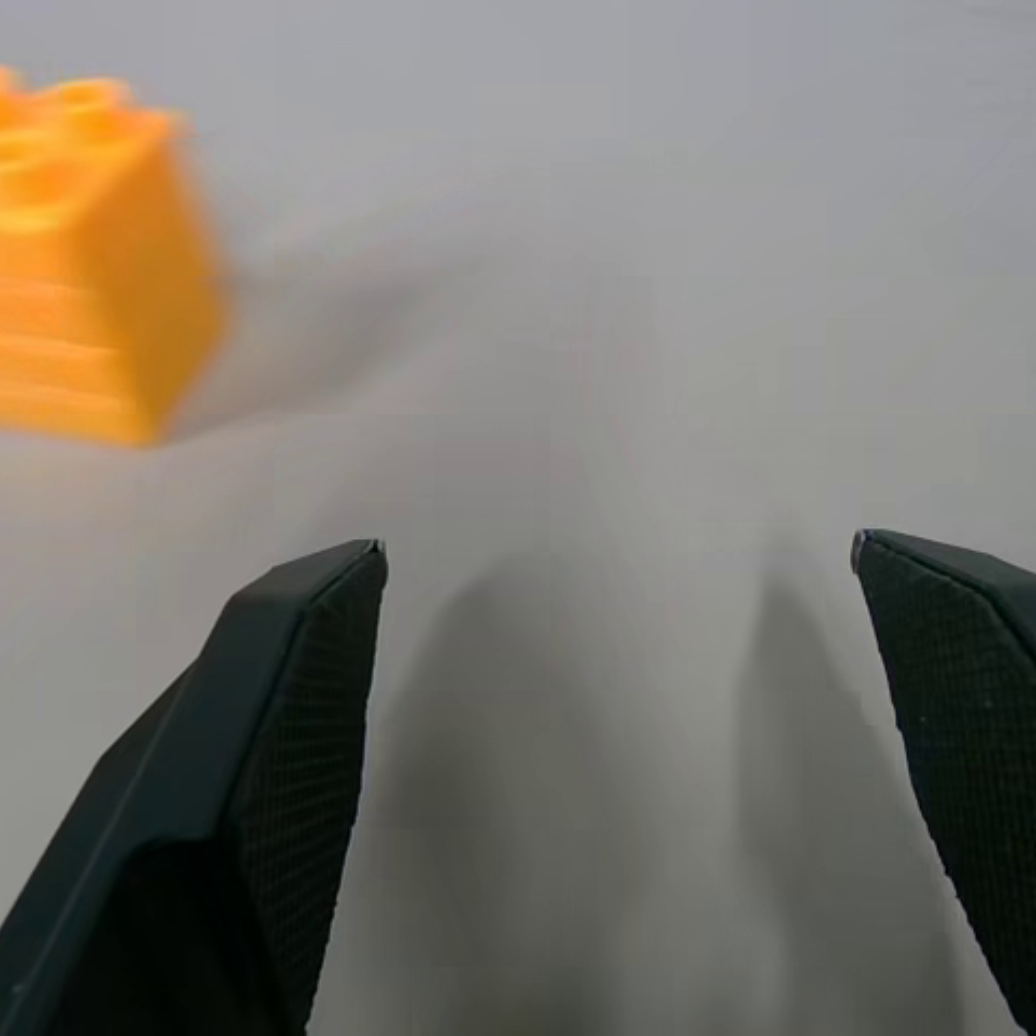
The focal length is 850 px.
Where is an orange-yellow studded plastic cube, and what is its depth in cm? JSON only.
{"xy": [29, 221], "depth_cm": 11.4}
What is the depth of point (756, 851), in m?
0.102
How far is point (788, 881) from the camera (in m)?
0.100
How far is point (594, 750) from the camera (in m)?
0.109
